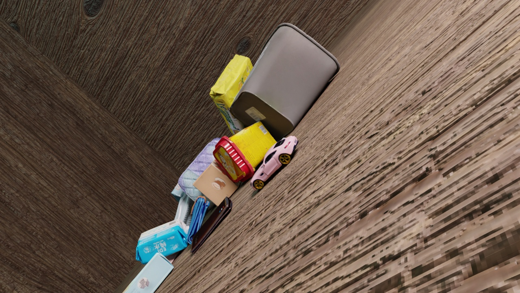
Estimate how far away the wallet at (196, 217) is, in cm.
90.9
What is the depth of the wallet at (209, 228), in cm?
79.3
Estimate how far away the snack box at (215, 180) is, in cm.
98.0
